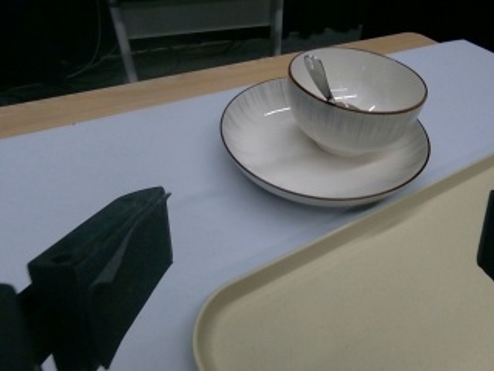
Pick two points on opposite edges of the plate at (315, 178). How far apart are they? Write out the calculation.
Real size ≈ 16.5 cm
Opposite edges: (223, 118), (412, 179)
Size in the image = √((412 - 223)² + (179 - 118)²) = 199 px
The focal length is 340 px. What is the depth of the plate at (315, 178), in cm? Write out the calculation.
Distance = focal length · real size / size in the image = 340 · 16.5 / 199 = 28.2 cm
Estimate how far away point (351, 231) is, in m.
0.24
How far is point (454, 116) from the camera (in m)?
0.38
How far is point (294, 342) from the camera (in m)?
0.19
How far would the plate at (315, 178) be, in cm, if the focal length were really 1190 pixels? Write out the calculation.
Distance = focal length · real size / size in the image = 1190 · 16.5 / 199 = 98.7 cm
